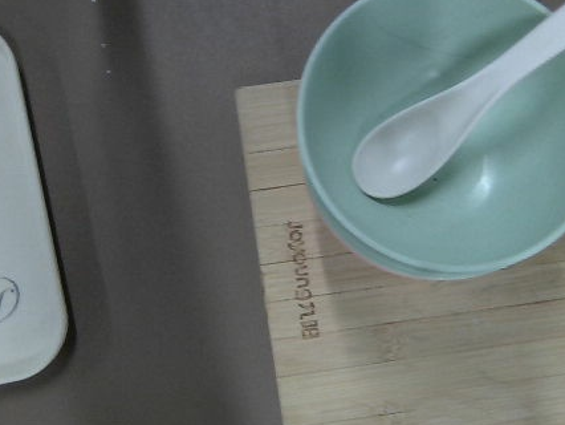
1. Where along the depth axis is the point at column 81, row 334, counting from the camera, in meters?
0.378 m
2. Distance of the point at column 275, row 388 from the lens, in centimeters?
36.6 cm
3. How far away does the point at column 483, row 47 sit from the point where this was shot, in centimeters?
30.2 cm
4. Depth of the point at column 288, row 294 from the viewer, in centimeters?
36.0 cm
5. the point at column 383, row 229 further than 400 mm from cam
no
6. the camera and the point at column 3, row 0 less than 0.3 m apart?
no
